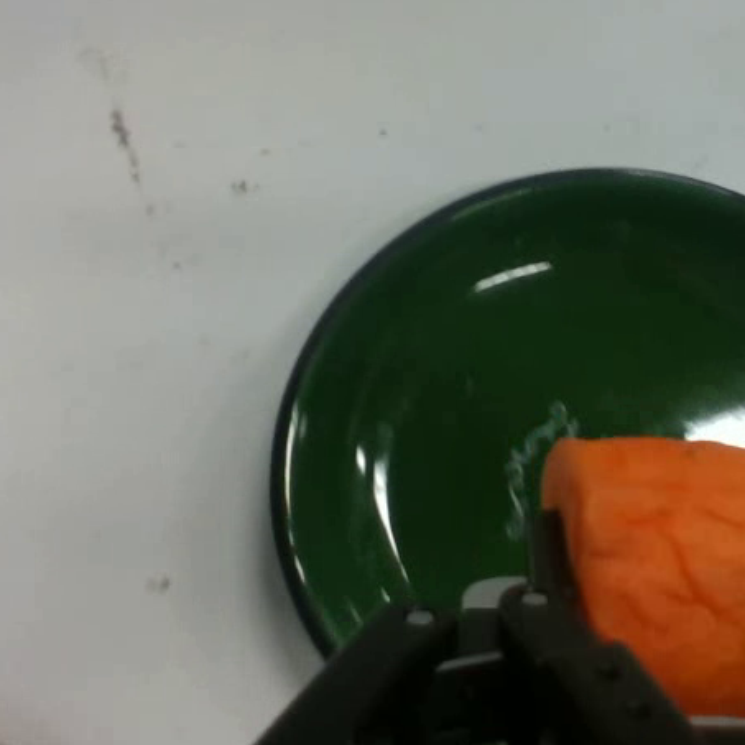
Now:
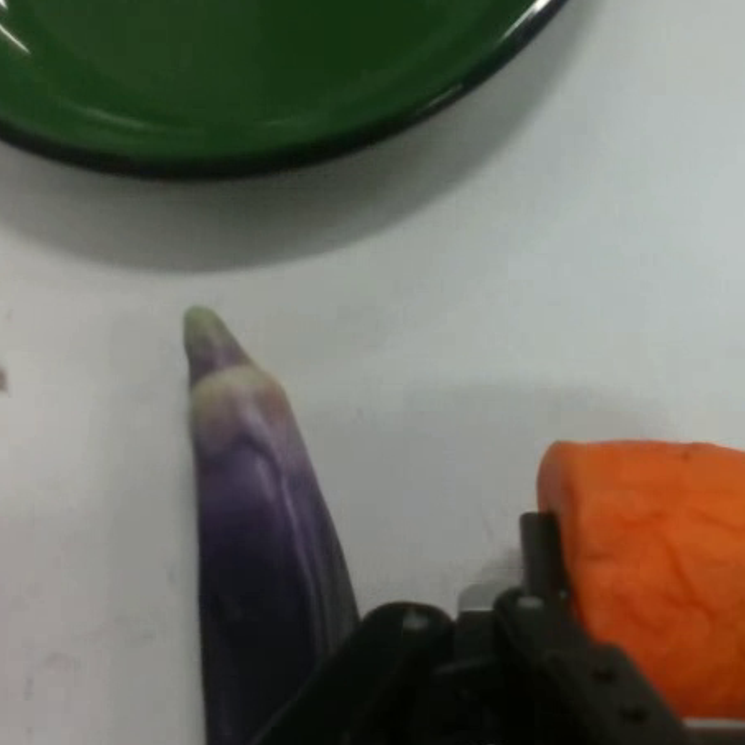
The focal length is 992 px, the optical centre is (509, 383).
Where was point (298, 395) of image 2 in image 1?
out of view
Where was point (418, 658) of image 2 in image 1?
on the gripper
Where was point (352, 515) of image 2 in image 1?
out of view
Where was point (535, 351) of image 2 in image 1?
out of view
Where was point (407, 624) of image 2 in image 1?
on the gripper
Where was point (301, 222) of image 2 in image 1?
out of view
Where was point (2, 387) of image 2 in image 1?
out of view
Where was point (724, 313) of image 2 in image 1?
out of view
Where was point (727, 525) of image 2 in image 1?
moved
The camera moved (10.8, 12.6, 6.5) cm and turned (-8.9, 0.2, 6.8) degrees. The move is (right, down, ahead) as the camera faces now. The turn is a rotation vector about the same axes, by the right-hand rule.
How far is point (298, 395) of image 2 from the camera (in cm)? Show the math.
Same point in image 1: out of view, so can't triangulate
Estimated depth: about 23.8 cm
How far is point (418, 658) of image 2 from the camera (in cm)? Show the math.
Same point in image 1: it moves with the camera, so can't triangulate
Estimated depth: about 12.2 cm
